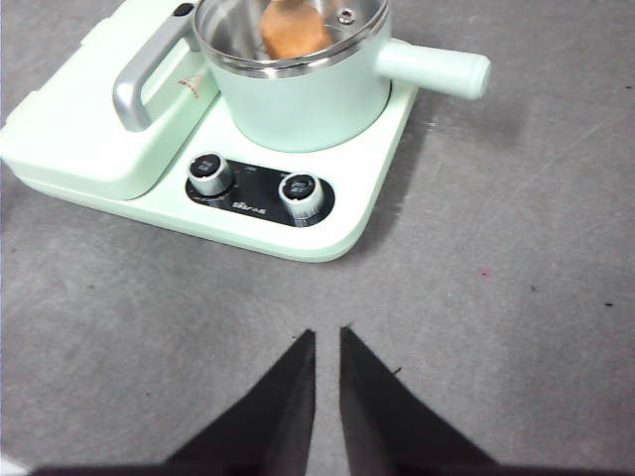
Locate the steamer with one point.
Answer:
(299, 99)

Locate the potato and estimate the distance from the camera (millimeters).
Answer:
[293,30], 351 millimeters

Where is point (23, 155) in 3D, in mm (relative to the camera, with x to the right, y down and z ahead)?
(-266, -72, 396)

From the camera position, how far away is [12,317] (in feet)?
1.343

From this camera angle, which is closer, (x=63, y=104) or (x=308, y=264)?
(x=308, y=264)

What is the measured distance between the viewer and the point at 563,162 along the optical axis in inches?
16.10

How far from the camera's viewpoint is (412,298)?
1.180 feet

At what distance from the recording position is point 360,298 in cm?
36.7

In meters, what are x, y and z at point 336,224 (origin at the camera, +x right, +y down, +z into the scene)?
(0.009, -0.009, 0.345)

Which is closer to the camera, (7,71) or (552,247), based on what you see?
(552,247)

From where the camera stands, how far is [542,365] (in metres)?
0.319

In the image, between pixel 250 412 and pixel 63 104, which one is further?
pixel 63 104

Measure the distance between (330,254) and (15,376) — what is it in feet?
0.942

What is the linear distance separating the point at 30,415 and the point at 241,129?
0.960 feet

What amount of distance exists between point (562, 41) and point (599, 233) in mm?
253

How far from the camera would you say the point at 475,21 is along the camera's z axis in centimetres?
53.8

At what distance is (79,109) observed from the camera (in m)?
0.414

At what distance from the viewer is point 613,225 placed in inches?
14.46

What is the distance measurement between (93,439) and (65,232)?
215mm
